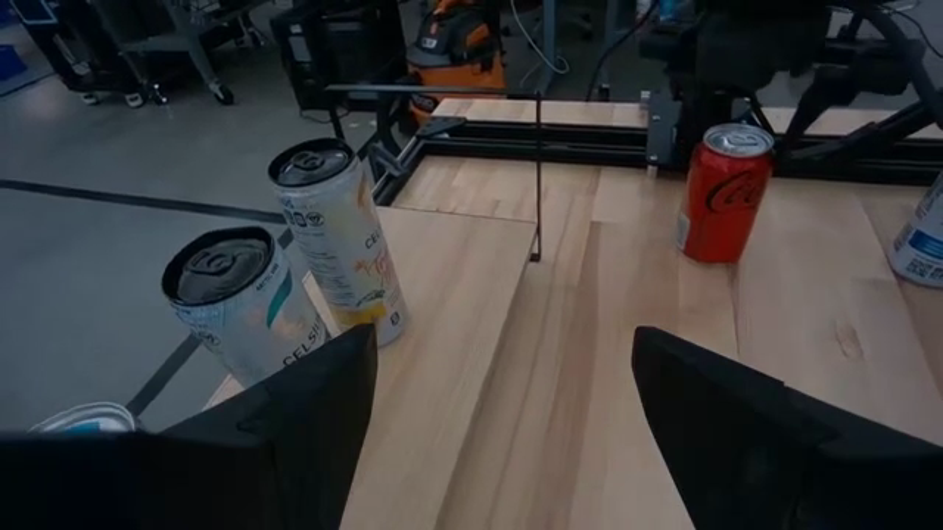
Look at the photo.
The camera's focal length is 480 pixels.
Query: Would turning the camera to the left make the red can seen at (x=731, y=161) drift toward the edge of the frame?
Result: yes
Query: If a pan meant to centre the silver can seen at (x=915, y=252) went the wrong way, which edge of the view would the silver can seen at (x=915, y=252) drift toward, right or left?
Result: right
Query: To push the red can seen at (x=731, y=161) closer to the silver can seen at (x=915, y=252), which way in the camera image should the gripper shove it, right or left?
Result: right
